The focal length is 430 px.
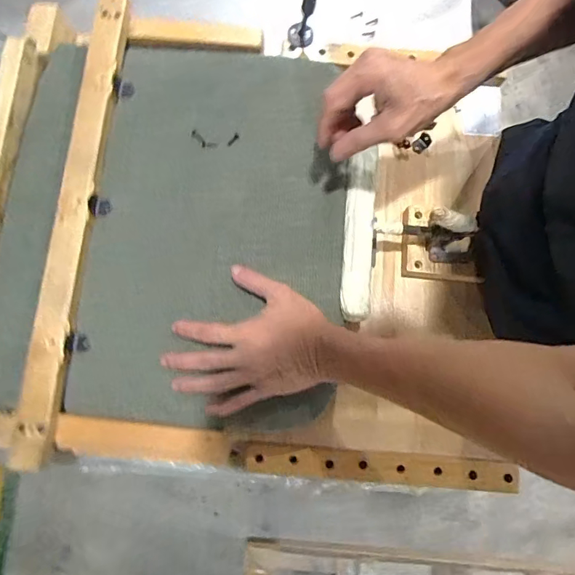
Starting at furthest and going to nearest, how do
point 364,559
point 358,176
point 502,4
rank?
1. point 502,4
2. point 364,559
3. point 358,176

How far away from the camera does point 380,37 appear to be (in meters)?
0.608

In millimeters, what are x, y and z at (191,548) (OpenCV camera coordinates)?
(-254, 689, 1135)

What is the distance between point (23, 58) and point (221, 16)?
10.98 inches

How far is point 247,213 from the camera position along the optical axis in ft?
1.564

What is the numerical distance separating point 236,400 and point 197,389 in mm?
41

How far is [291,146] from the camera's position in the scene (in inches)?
19.27

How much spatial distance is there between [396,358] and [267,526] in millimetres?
1039

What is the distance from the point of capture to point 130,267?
1.500 ft

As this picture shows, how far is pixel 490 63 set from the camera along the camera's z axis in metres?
0.364

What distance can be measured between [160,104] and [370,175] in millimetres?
256

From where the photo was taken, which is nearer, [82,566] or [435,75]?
[435,75]

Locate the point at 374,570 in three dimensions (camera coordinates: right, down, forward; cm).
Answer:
(21.3, 69.2, 105.4)

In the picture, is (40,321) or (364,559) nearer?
(40,321)

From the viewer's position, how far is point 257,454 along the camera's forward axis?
47.4 cm

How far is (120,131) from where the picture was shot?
1.595 ft

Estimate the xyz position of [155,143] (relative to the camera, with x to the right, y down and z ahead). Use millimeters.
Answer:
(-149, -162, 486)

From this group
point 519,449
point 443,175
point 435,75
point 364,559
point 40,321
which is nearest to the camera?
point 519,449

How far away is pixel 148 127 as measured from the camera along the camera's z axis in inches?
19.32

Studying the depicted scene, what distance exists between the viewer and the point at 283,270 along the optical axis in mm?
462

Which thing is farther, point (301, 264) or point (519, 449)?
point (301, 264)

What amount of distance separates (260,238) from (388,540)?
1038 millimetres

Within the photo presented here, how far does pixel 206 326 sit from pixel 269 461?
0.168m
